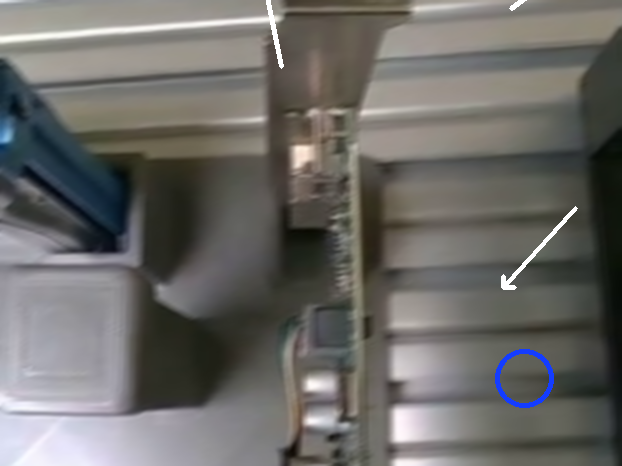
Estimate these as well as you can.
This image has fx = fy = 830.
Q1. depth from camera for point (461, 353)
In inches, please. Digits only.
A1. 11.5

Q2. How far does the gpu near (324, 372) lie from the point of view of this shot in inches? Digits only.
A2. 5.5

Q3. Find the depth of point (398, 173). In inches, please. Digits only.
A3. 12.0

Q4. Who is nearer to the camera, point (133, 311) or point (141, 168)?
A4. point (133, 311)

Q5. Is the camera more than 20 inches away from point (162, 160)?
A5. no

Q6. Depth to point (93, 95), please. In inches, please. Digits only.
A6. 12.5

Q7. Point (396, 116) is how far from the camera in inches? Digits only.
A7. 12.2

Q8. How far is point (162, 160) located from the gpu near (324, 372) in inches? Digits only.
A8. 7.2

